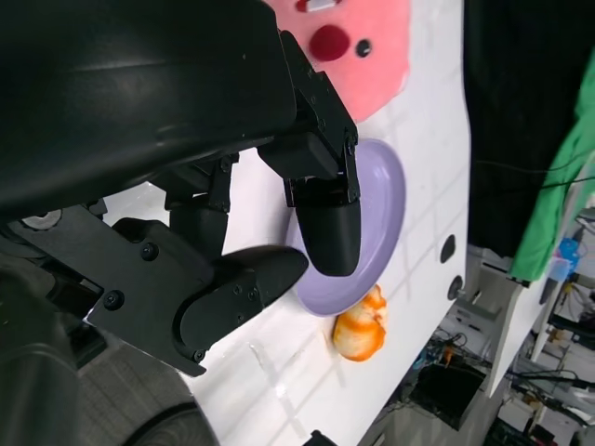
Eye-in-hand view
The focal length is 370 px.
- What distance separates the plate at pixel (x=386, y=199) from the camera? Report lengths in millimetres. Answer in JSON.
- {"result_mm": 467}
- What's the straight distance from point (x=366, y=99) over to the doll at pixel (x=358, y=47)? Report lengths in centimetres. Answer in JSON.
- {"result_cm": 4.1}
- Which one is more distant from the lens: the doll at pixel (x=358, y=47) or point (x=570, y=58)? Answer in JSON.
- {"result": "point (x=570, y=58)"}
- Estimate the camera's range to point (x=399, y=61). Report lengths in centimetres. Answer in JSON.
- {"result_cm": 25.2}
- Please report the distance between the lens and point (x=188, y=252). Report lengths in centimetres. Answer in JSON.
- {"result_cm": 9.2}
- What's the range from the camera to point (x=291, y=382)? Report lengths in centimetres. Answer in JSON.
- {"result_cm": 45.6}
